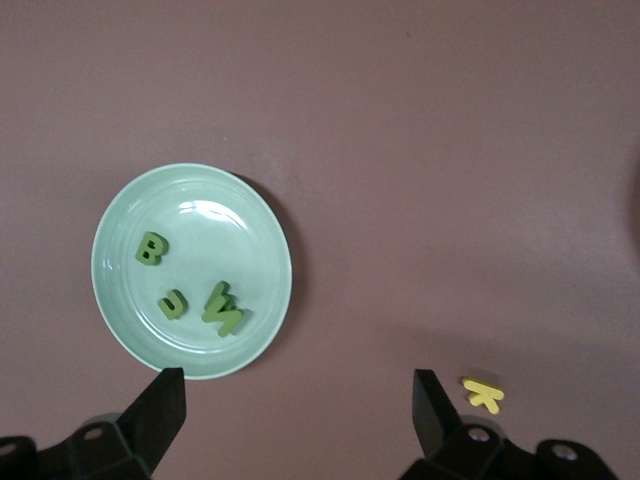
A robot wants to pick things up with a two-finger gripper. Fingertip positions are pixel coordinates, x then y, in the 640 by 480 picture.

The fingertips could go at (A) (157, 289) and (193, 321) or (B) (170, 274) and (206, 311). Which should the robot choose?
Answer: A

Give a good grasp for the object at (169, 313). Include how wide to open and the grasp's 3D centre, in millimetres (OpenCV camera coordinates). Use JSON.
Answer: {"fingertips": [[160, 285], [193, 320]], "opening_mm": 48, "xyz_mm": [-145, 58, 382]}

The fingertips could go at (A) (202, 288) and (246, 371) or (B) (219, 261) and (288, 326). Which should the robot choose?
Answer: A

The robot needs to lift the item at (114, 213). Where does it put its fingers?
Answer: [[209, 286], [300, 301]]

